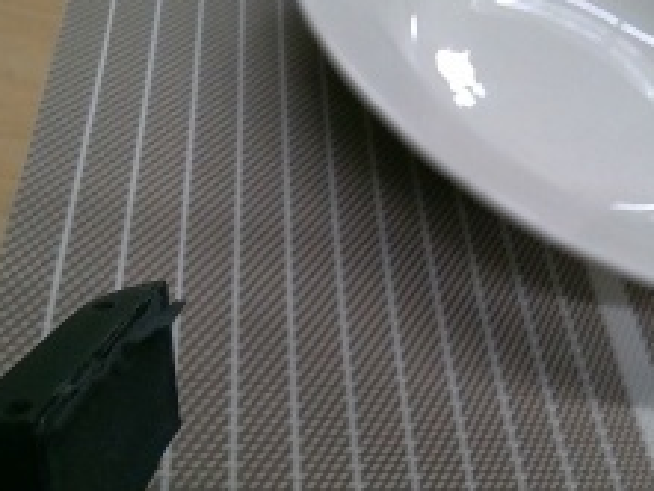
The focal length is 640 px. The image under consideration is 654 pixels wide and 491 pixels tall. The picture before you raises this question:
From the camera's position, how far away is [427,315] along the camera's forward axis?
0.159 meters

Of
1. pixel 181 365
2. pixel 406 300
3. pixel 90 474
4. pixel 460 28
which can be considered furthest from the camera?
pixel 460 28

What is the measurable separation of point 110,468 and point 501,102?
18.4cm

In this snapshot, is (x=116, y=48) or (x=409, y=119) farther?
(x=116, y=48)

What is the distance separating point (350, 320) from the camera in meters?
0.153

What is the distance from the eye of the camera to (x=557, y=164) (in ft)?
0.681

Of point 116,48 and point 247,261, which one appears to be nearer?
point 247,261

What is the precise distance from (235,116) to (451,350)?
8.8 cm

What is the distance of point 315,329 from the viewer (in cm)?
14.9

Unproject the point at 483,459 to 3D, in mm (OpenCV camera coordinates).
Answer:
(35, 48, 139)

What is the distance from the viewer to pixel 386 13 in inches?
7.68

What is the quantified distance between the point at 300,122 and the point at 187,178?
0.040 meters

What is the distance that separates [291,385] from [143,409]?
61mm

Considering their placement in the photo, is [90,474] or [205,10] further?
[205,10]

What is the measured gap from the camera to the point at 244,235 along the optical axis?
6.32 inches

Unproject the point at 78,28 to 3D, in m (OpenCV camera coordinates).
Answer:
(-0.070, -0.061, 0.190)

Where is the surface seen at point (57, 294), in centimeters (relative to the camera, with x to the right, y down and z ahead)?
(-5.7, 1.1, 14.0)

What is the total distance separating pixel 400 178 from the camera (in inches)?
7.31

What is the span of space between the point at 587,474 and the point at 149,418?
4.23 inches

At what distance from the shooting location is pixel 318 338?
0.485 ft

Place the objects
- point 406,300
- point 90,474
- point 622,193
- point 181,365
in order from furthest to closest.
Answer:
point 622,193 → point 406,300 → point 181,365 → point 90,474

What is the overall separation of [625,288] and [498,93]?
81 millimetres

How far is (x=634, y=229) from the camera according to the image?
152mm
